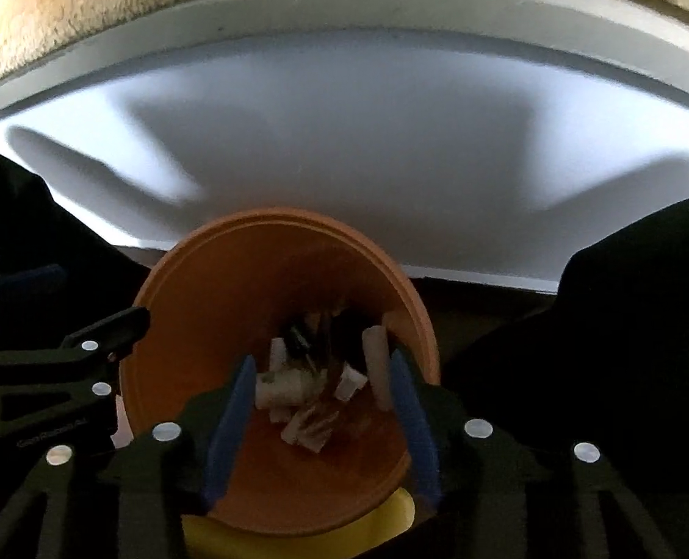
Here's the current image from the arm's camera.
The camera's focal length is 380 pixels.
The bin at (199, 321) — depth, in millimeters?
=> It's 345 mm away.
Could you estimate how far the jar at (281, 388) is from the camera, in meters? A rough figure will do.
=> It's about 0.45 m away.
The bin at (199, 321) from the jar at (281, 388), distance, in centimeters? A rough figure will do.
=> roughly 15 cm
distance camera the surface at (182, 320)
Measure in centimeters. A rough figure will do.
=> It's about 32 cm away.
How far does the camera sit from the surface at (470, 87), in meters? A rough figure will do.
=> Depth: 0.15 m.
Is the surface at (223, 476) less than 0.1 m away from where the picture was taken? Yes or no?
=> Yes
